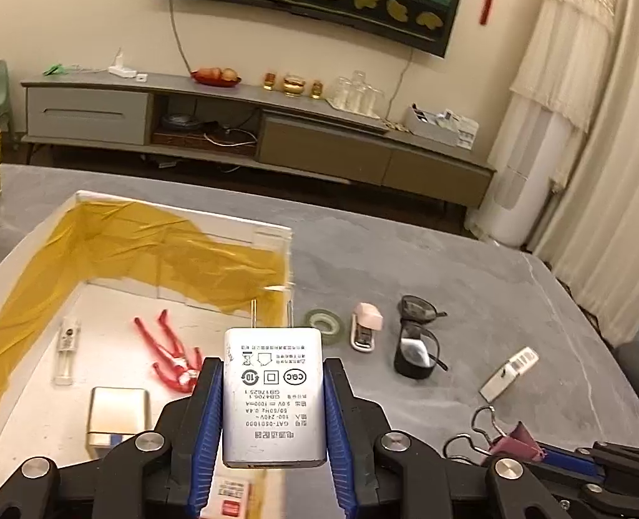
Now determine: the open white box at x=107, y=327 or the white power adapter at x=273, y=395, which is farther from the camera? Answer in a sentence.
The open white box is the farther one.
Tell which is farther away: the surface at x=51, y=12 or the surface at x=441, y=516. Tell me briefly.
Farther: the surface at x=51, y=12
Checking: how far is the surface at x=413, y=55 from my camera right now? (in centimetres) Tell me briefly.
Maybe 175 centimetres.
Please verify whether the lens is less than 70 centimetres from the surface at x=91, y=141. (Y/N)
N
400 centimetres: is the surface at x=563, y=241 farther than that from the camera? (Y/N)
N
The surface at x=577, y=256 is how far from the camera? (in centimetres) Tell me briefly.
Somewhere near 175 centimetres.
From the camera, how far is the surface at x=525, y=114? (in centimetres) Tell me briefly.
About 166 centimetres.
